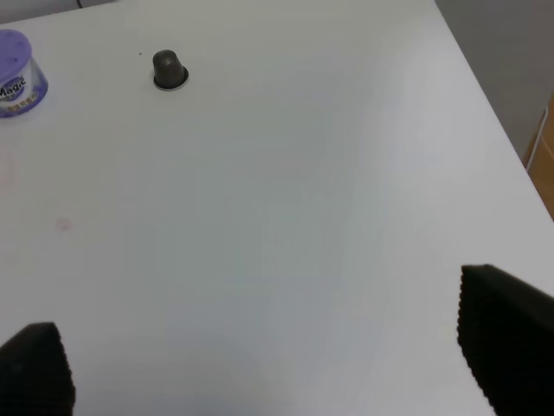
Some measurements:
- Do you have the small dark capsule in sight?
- yes
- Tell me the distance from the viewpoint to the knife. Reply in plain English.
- I'd need a view that shows the knife, and this one doesn't.
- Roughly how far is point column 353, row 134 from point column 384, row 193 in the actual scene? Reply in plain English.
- Estimated: 3.0 in.
